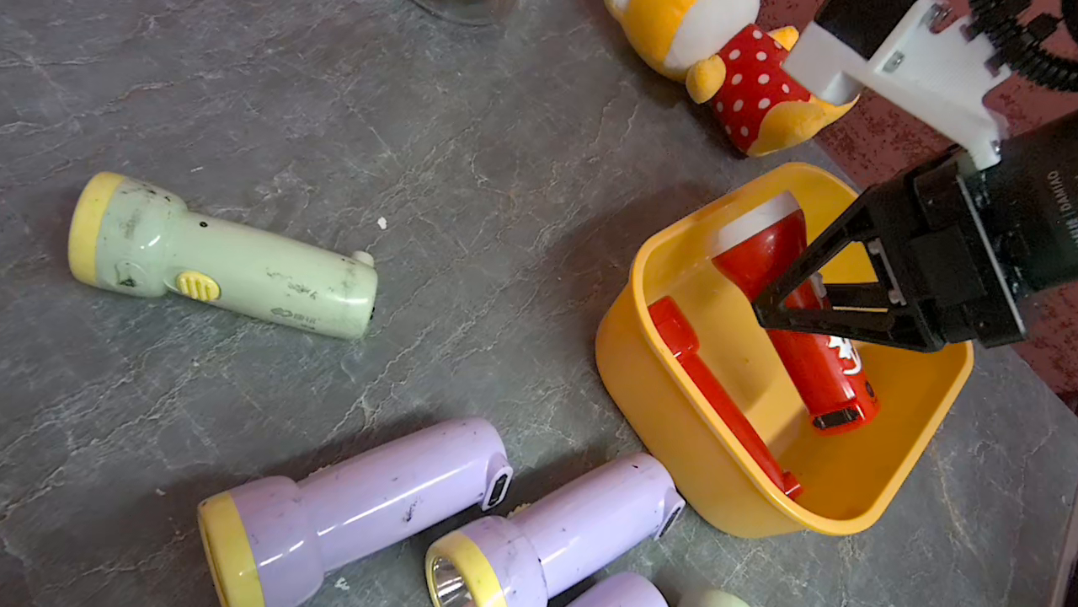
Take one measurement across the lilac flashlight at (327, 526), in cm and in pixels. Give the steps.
Real size ≈ 11.7 cm
Opposite edges: (211, 570), (507, 459)
Size in pixels = √((507 - 211)² + (570 - 459)²) = 316 px
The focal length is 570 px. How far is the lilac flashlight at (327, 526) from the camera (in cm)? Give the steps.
Distance = focal length · real size / size in pixels = 570 · 11.7 / 316 = 21.1 cm
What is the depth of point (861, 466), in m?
0.302
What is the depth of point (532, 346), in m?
0.321
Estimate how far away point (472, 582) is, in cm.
20.7
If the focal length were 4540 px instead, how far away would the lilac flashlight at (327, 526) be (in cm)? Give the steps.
Distance = focal length · real size / size in pixels = 4540 · 11.7 / 316 = 168.1 cm
